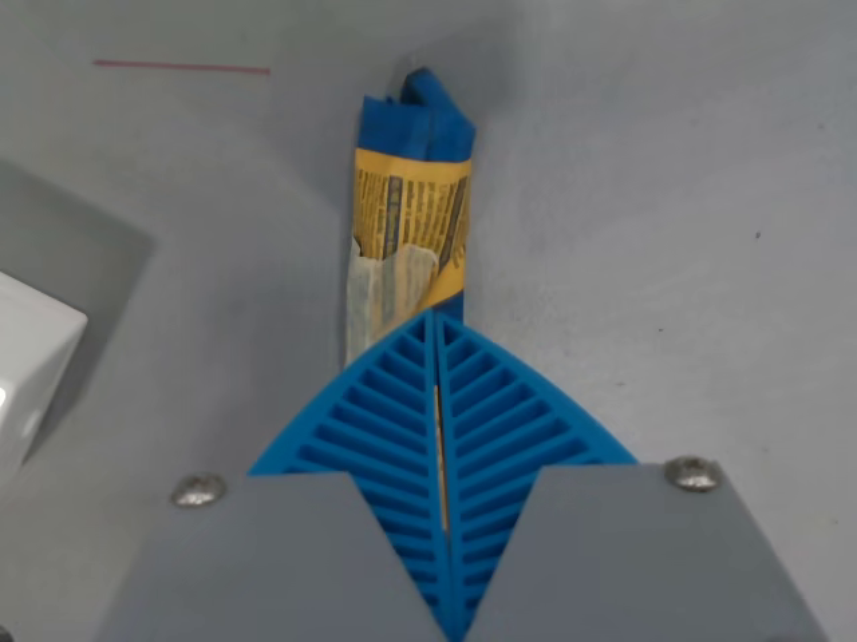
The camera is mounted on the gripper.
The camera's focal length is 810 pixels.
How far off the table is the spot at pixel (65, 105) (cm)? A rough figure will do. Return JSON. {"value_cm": 0}
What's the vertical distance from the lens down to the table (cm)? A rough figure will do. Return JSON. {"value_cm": 22}
